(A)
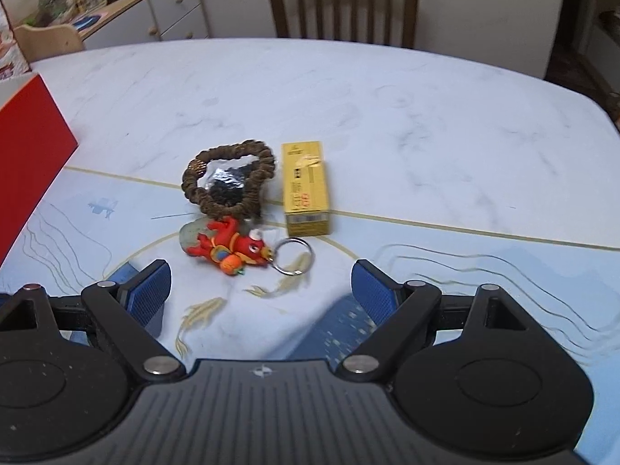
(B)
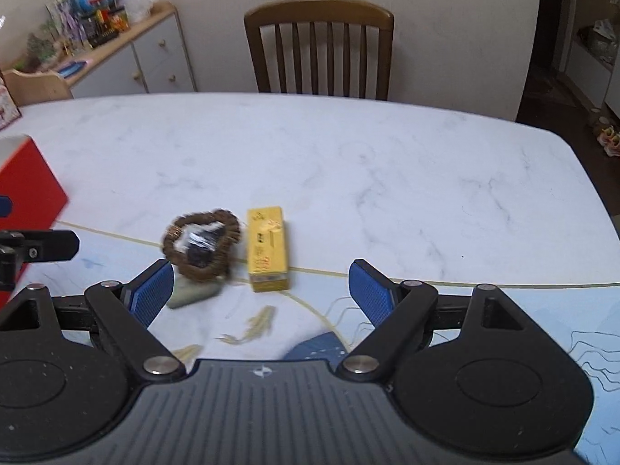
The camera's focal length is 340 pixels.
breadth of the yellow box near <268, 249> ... 3.4 cm.
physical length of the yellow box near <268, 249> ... 7.5 cm.
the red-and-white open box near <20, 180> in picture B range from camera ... 32.0 cm.
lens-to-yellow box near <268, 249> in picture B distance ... 27.4 cm.
